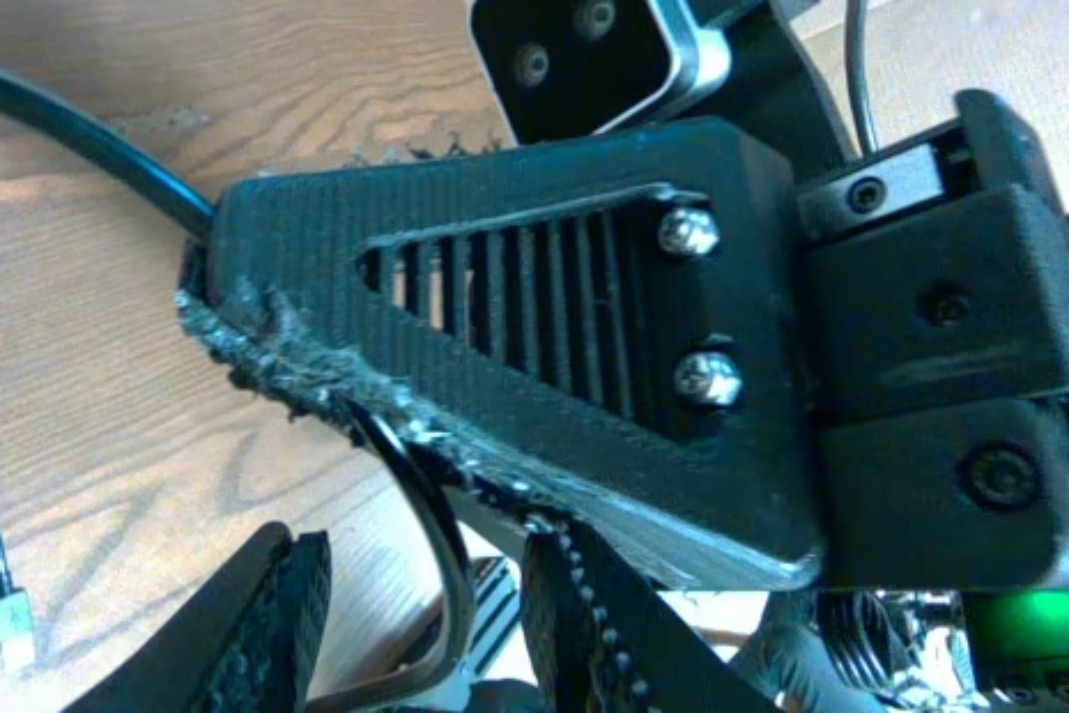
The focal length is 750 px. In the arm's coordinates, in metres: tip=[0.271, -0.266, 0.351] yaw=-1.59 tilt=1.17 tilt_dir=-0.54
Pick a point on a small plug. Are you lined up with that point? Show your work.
Small plug: pixel (12, 608)
Going straight down, the gripper lands at: (420, 564)
Error right in the image ≈ 0.097 m (measured in the arm's xy plane; from this camera angle, the point appears left of the landing spot)
Error up in the image ≈ 0.015 m (measured in the arm's xy plane; from this camera angle, the point appears below the landing spot)
Image right, in the arm's axes = (cos(yaw), sin(yaw)) = (cos(-1.59), sin(-1.59)) = (-0.019, -1.000)
Image up, in the arm's axes = (-sin(yaw), cos(yaw)) = (1.000, -0.019)
Move = error right * image right + error up * image up = 0.097 * (-0.019, -1.000) + 0.015 * (1.000, -0.019) = (0.013, -0.097) m
New position = tip + move = (0.271, -0.266) + (0.013, -0.097) = (0.284, -0.363) m
Length of the move = sqrt(0.013^2 + (-0.097)^2) = 0.098 m
Lined up (within 0.02 m)? 0.098 >= 0.02, so no
